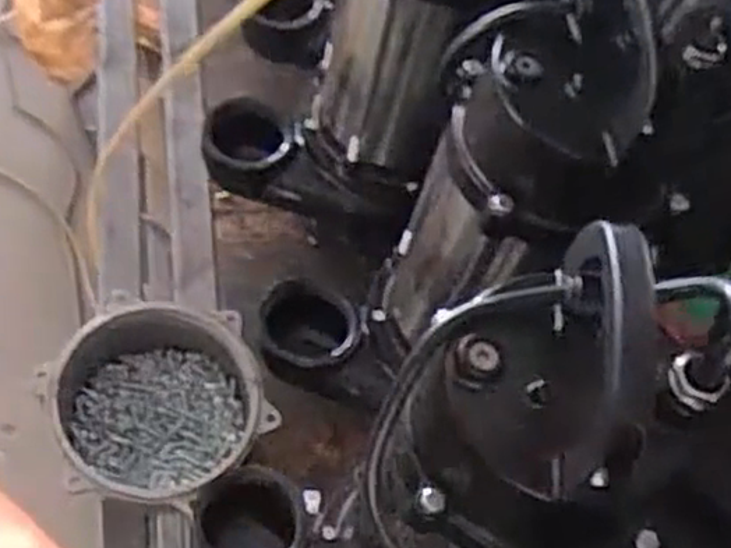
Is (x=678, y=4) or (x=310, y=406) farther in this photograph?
(x=310, y=406)

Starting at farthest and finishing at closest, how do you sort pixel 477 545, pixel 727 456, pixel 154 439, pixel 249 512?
pixel 727 456, pixel 154 439, pixel 249 512, pixel 477 545

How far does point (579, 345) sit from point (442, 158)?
238mm

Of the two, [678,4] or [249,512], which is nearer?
[678,4]

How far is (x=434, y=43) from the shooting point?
0.673m

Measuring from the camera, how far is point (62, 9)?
1.818 meters

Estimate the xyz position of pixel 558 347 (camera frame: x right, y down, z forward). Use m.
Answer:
(0.082, 0.033, 0.426)

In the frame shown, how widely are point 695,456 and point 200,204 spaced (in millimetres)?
459

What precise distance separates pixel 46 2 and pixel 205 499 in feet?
4.806

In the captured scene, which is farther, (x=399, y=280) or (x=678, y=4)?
(x=399, y=280)

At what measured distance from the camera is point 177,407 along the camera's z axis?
0.717 meters

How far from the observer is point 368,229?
2.705 feet

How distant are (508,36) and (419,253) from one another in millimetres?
195

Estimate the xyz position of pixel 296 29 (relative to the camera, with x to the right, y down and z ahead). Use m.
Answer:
(-0.063, -0.212, 0.862)

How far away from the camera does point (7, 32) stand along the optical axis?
78.51 inches

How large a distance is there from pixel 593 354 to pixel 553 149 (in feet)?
0.406

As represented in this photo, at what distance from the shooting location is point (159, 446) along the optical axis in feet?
2.304

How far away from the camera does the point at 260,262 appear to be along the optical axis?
0.864 meters

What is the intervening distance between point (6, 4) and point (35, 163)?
35.0 centimetres

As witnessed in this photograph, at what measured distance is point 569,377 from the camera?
1.363ft

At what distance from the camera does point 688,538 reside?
77.7 cm

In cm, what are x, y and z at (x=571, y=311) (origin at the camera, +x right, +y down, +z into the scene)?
(8.6, 1.7, 42.1)

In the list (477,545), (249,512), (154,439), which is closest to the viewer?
(477,545)
